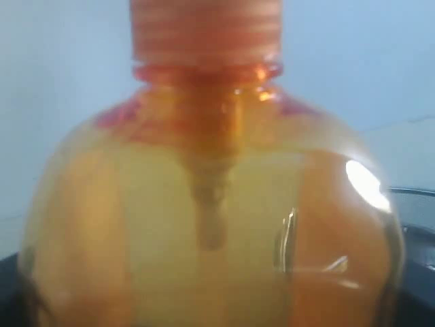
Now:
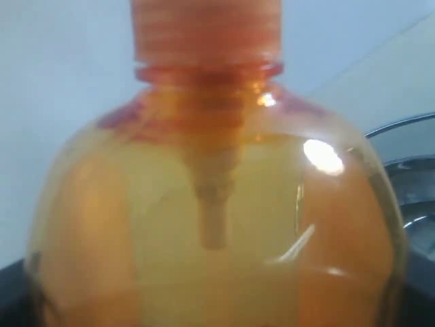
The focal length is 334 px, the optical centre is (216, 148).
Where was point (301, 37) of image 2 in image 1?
[319, 82]
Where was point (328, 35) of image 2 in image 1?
[344, 90]
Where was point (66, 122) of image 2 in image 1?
[67, 78]
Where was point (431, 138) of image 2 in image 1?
[425, 208]
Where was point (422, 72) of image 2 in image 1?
[421, 153]
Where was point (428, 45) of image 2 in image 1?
[431, 132]
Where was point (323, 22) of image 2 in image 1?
[343, 76]
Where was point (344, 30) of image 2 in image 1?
[359, 91]
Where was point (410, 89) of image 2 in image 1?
[407, 164]
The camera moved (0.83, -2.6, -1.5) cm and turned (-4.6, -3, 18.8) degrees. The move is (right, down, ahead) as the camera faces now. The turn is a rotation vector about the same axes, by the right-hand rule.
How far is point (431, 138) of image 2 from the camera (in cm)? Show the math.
Match in image 1: (425, 208)
Lens distortion: small
Corrected for the turn = (425, 208) rotated by (4.6, 3, -18.8) degrees = (453, 107)
Parallax in y = 107 - 138 = -31 px
Pixels from centre = 107 - 148 = -41 px
Depth = (focal length * move down - pixels from centre * move ahead) / parallax = (334 * (-2.6) - (-41) * (-1.5)) / (-31) = (-868.4 - 61.5) / (-31) = -929.9 / (-31) = 30.0 cm
